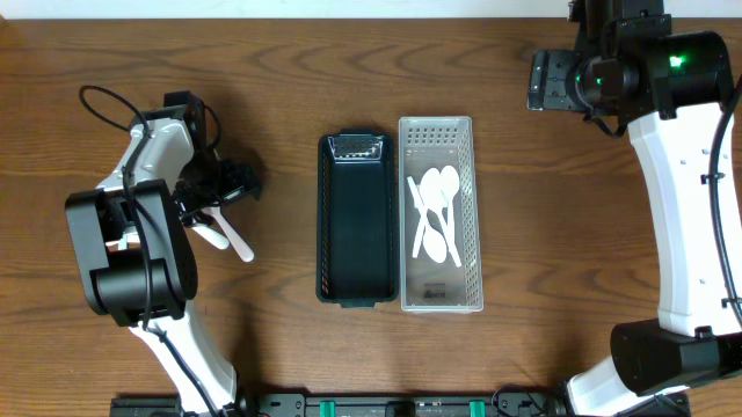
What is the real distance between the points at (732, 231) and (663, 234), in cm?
4.8
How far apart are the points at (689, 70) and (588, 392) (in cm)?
39.9
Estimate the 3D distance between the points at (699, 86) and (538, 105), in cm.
22.3
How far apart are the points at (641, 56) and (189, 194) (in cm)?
67.2
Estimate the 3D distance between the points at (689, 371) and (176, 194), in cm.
75.2
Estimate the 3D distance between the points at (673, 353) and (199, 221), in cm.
70.3
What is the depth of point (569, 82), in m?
0.581
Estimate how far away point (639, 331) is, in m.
0.457
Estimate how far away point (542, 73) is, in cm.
61.5
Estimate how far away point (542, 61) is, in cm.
61.3
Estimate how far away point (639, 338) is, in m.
0.459
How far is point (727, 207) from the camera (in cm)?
41.0
